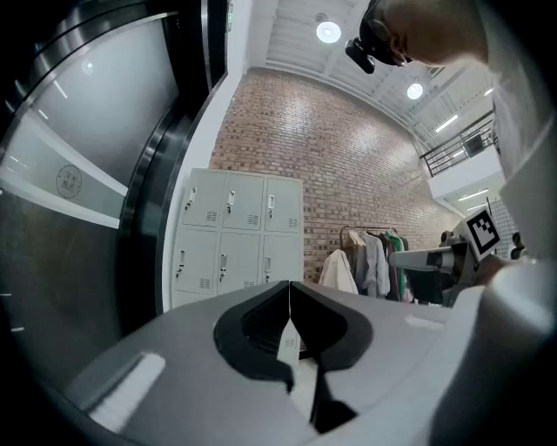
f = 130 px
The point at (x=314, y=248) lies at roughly 1.23 m from the camera.
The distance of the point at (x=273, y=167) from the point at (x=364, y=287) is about 1.47 m.
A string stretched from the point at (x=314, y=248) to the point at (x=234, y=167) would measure 1.17 m.
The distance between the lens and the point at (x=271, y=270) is 0.77 m.
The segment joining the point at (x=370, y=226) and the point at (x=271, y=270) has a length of 1.36 m.
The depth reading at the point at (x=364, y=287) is 0.94 m.
